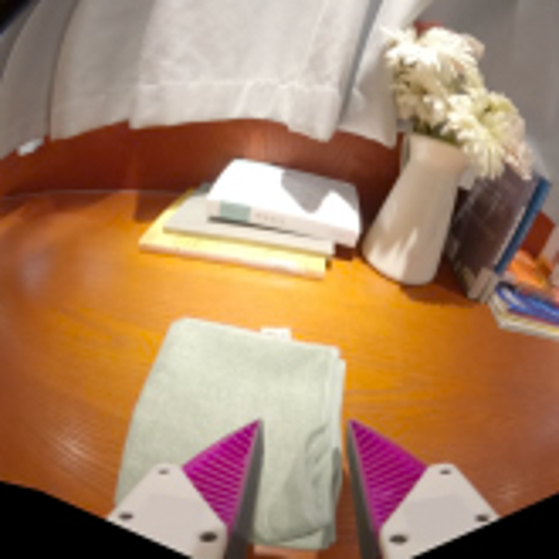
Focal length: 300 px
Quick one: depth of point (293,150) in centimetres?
49.7

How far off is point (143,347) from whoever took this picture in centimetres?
28.4

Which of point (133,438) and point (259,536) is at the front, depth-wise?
point (259,536)

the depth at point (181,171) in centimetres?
54.4

